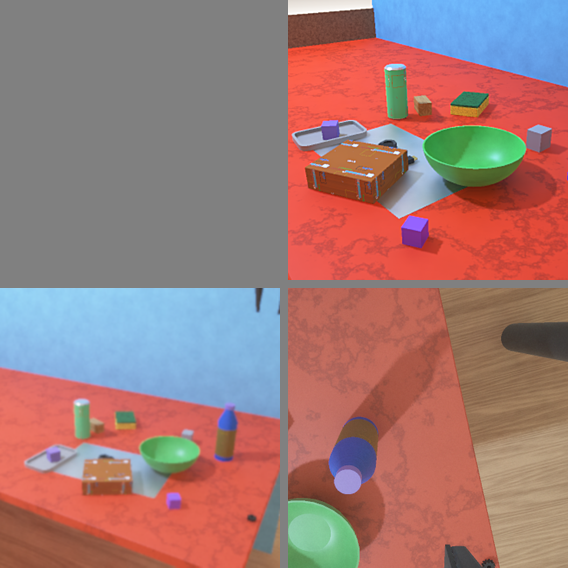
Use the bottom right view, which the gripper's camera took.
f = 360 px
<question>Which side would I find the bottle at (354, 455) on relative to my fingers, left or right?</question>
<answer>Left, no doubt.</answer>
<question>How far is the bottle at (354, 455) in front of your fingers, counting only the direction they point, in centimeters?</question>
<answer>30.2 cm ahead.</answer>
